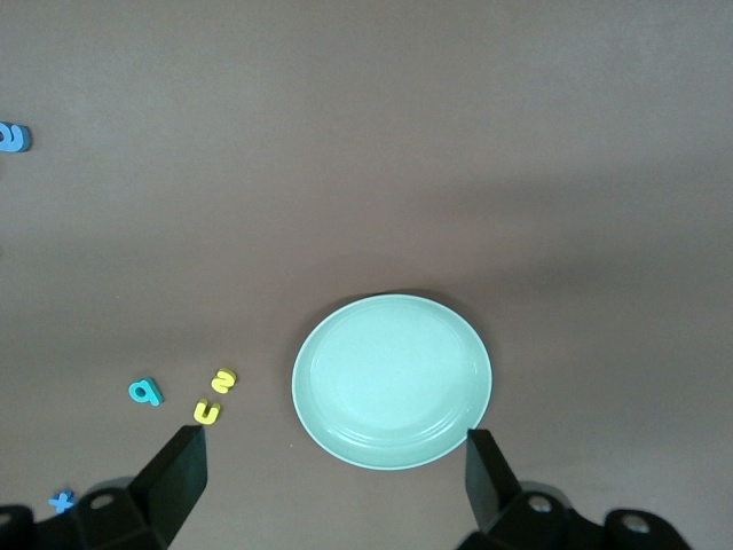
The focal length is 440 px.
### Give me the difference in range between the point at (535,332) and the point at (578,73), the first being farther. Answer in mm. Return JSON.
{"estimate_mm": 74}

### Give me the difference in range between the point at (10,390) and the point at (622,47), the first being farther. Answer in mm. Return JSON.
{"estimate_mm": 90}

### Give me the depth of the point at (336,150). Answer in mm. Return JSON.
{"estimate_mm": 393}

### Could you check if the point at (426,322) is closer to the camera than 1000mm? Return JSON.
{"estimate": true}

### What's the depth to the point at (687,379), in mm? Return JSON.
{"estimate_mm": 471}

